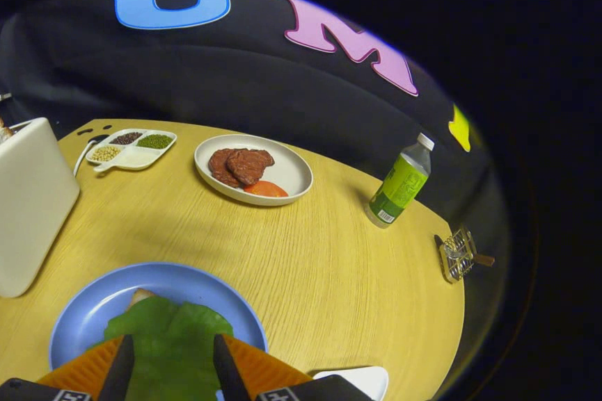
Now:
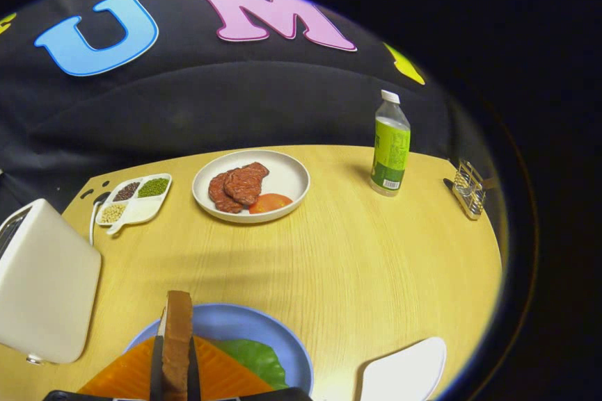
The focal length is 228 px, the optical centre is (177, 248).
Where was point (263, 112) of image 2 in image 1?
[291, 111]
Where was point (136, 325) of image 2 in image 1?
[94, 270]
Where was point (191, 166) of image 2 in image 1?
[200, 134]
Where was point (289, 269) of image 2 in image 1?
[266, 255]
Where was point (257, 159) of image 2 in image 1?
[267, 148]
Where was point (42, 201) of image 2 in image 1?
[43, 119]
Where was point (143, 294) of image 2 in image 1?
[109, 240]
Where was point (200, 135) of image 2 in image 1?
[220, 110]
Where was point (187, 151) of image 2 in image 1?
[201, 121]
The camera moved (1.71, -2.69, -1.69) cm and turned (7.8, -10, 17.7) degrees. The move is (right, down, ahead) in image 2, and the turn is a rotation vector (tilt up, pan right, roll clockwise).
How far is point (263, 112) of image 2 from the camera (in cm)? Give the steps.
Same point in image 1: (291, 111)
Lens distortion: too large to triangulate
Estimated depth: about 41.6 cm
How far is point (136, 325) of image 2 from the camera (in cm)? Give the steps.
Same point in image 1: (94, 270)
Lens distortion: too large to triangulate
Estimated depth: about 28.0 cm
